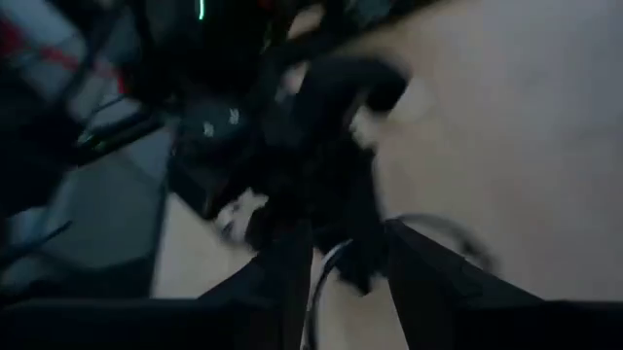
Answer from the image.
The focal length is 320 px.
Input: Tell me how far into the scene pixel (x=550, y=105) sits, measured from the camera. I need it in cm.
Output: About 34.1 cm.
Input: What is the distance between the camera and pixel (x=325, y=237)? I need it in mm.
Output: Around 211 mm.
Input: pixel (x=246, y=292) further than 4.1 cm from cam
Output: yes
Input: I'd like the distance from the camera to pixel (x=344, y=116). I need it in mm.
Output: Its depth is about 171 mm.
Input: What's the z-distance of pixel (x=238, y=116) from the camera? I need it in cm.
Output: The depth is 19.5 cm.
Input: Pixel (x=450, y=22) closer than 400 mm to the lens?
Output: no
